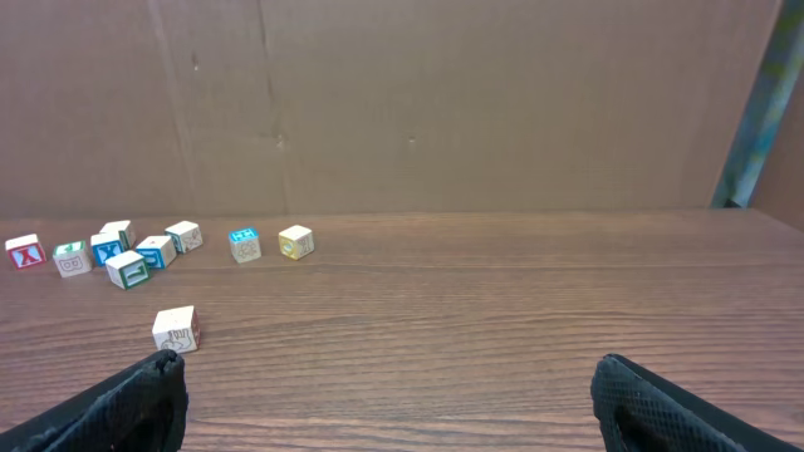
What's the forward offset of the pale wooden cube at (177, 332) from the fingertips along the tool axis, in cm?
Only counting the approach direction, the pale wooden cube at (177, 332) is forward of the fingertip plane by 20.8 cm.

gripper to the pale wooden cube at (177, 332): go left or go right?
To line up with the pale wooden cube at (177, 332), the gripper must shift left.

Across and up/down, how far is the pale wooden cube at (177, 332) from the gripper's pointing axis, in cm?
The sideways and vertical offset from the gripper's axis to the pale wooden cube at (177, 332) is 19.3 cm left and 16.0 cm down.

